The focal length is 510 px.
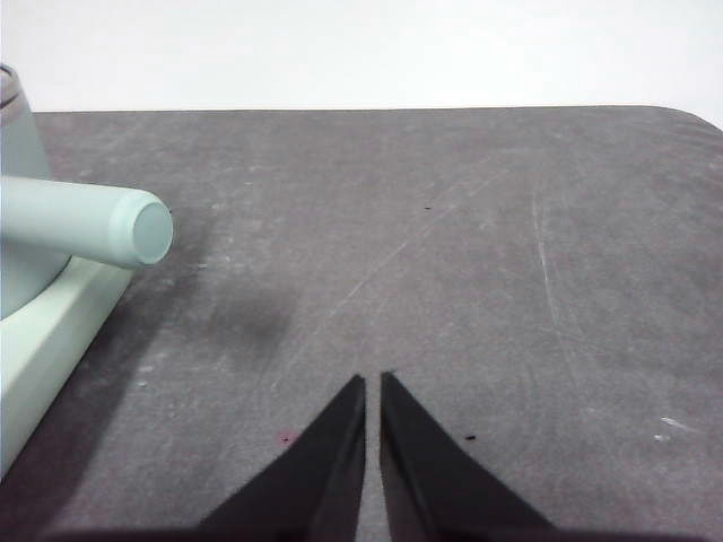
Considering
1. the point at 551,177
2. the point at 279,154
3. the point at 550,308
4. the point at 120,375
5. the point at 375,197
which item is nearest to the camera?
the point at 120,375

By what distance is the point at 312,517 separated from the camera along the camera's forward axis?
0.068 meters

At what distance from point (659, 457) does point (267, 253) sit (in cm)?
27.9

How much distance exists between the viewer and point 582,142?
0.574 meters

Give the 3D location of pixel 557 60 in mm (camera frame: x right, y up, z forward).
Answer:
(234, 262, 642)

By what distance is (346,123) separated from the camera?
63.3 centimetres

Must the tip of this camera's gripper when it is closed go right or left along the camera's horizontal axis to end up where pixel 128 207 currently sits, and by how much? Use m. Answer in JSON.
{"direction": "left", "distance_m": 0.092}

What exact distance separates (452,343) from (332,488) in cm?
23.3

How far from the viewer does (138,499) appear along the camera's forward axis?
0.222 meters

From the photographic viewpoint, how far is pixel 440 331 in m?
0.312

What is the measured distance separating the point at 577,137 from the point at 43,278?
54.8 centimetres

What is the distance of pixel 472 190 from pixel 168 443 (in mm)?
340

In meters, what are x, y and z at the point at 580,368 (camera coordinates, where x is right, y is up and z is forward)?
(0.117, -0.055, 0.285)

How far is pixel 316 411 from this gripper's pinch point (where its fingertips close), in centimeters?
14.9

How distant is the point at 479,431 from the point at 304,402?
0.090 m

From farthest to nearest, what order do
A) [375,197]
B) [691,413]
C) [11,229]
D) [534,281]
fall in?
[375,197], [534,281], [691,413], [11,229]

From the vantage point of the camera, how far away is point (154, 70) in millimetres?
652

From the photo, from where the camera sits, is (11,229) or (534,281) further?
(534,281)

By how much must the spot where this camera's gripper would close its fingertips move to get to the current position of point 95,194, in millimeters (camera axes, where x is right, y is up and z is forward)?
(-107, 58, 74)

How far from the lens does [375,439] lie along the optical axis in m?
0.246

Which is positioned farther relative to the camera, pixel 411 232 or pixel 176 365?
pixel 411 232

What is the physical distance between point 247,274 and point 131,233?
0.566 ft

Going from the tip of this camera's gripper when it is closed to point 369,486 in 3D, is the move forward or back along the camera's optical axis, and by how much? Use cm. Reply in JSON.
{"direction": "forward", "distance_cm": 10.4}

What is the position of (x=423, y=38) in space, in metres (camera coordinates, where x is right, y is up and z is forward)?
(0.065, 0.285, 0.631)

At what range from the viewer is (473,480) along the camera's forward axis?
2.99 inches

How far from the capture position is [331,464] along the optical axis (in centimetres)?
8.1
